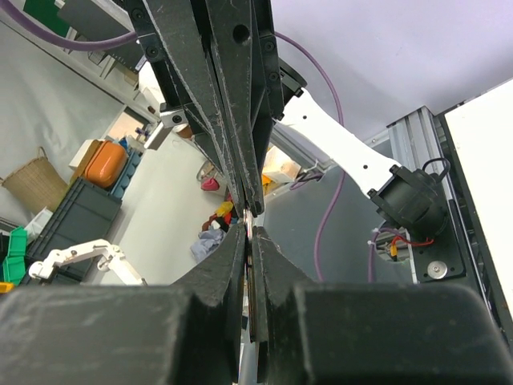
### How distant is the thin silver key @ 250,218 from the gripper fingertips? A rough figure will do.
9 millimeters

